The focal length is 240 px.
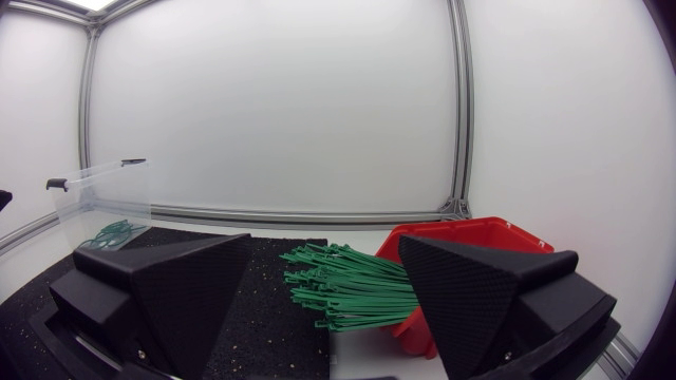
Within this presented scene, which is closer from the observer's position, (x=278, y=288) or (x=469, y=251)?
(x=469, y=251)

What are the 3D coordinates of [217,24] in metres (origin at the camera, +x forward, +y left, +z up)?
(0.536, 0.321, 0.444)

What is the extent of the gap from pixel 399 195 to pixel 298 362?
51.6 cm

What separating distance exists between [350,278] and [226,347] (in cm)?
17.1

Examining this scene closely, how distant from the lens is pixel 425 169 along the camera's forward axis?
625 millimetres

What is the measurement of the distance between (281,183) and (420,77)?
1.555 ft

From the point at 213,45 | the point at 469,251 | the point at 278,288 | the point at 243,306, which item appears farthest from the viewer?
the point at 213,45

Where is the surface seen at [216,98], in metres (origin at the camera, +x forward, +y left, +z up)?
(0.582, 0.306, 0.218)

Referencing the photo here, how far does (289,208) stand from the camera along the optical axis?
64.3cm

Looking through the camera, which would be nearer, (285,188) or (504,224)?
(504,224)

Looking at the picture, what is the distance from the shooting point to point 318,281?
0.227m

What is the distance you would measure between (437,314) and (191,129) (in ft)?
2.310

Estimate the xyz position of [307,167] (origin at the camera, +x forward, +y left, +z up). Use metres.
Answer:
(0.622, 0.052, 0.028)

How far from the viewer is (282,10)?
0.534 metres

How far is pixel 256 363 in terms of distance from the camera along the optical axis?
0.636 feet

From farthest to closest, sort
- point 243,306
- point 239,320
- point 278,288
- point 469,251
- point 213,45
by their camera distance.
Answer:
point 213,45
point 278,288
point 243,306
point 239,320
point 469,251

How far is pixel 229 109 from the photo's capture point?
589mm

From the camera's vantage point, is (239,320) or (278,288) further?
(278,288)

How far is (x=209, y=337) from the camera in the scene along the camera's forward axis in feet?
0.203

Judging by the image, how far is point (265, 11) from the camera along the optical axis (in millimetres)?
533

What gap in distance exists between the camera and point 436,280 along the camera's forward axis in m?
0.071

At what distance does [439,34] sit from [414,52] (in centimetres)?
11.3

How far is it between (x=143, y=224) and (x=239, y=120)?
379 millimetres
